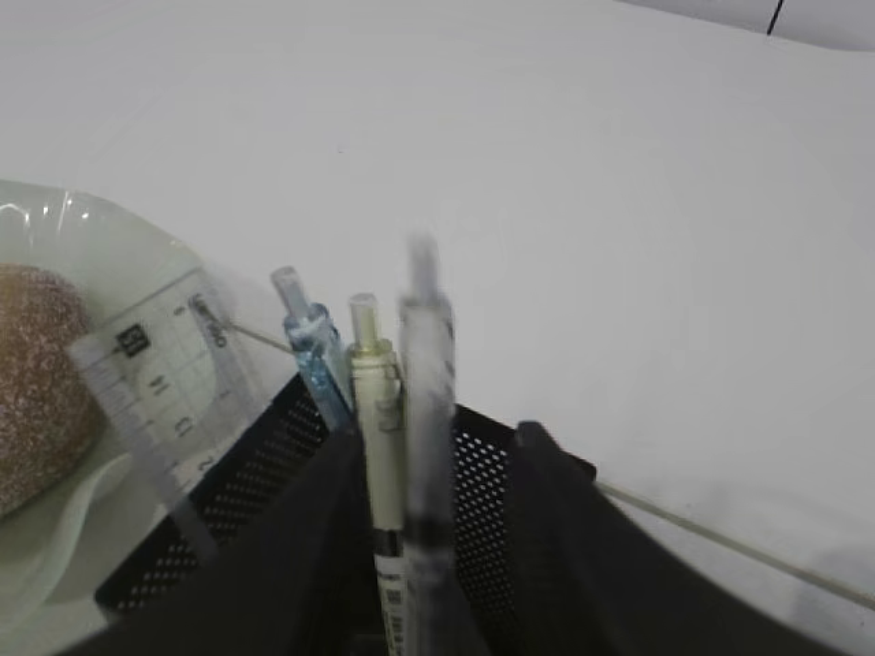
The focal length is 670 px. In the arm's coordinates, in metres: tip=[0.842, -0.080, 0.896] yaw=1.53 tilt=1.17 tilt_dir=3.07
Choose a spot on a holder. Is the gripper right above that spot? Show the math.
Holder: at (481, 472)
Where the gripper would land: (403, 654)
Offset right in the picture ≈ 0.014 m
Offset up in the picture ≈ 0.015 m
Picture right, in the arm's axes = (cos(yaw), sin(yaw)) = (cos(1.53), sin(1.53)) = (0.041, 0.999)
Picture up, in the arm's axes = (-sin(yaw), cos(yaw)) = (-0.999, 0.041)
Move = offset right * picture right + offset up * picture up = 0.014 * (0.041, 0.999) + 0.015 * (-0.999, 0.041) = (-0.014, 0.015) m
Target = tip + move = (0.842, -0.080) + (-0.014, 0.015) = (0.828, -0.065) m
Distance to move = sqrt((-0.014)^2 + 0.015^2) = 0.021 m
Lined up (within 0.02 m)? 0.021 >= 0.02, so no
